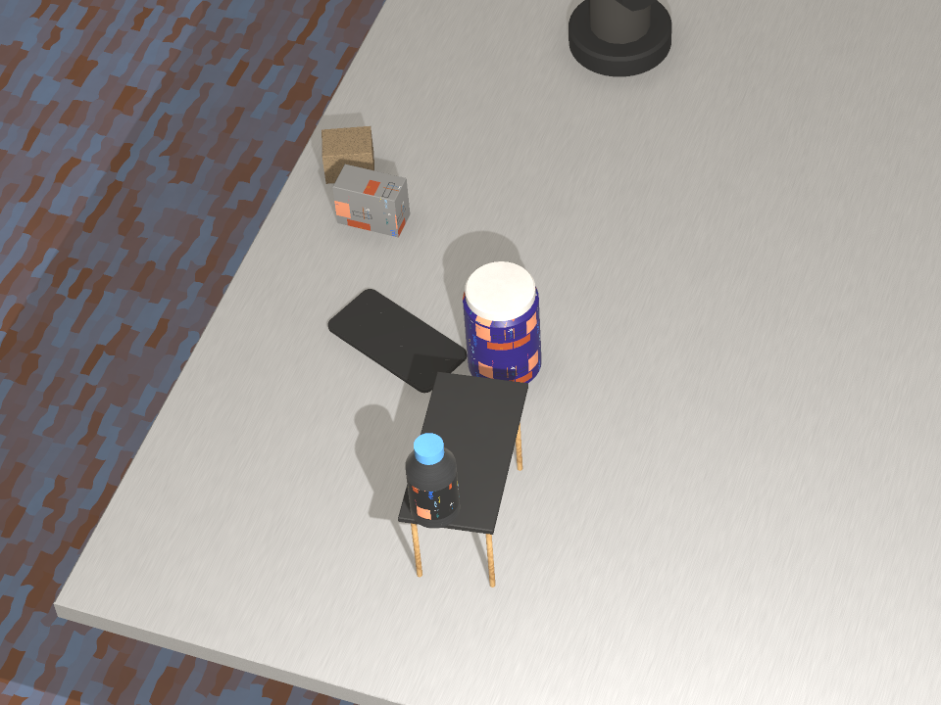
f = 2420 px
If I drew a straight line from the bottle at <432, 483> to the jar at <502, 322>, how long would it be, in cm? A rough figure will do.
30 cm

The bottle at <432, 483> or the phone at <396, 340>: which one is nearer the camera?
The bottle

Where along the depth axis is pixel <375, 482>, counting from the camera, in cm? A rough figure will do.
268 cm

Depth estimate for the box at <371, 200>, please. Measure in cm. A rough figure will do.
287 cm

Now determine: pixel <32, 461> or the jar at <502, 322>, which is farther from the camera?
Pixel <32, 461>

